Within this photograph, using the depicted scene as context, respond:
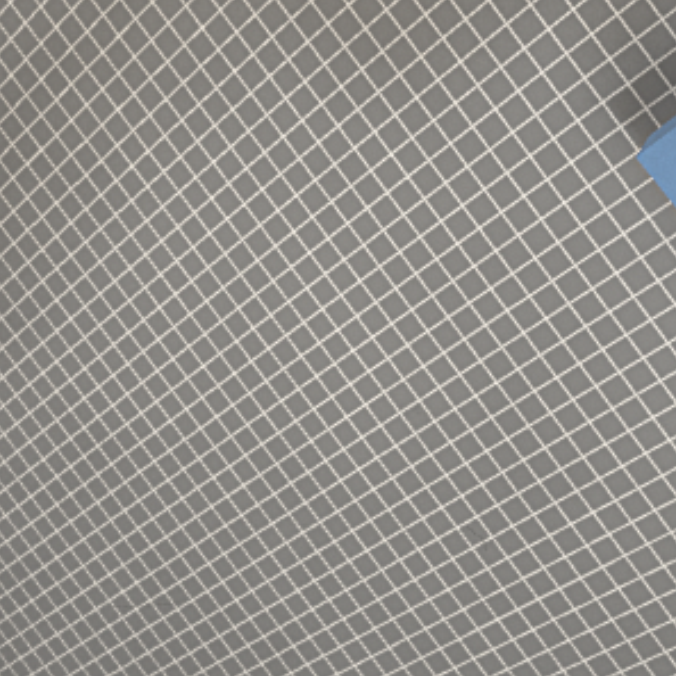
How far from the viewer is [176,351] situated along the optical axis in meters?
0.372

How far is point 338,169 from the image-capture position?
32.8 centimetres

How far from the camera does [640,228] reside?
0.299 meters

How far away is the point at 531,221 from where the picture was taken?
1.019 feet

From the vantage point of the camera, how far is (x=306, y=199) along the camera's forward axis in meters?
0.335

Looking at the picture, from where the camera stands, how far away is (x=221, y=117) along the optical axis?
13.26 inches

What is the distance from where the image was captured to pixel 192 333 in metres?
0.368

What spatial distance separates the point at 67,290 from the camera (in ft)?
1.251

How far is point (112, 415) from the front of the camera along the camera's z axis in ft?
1.286
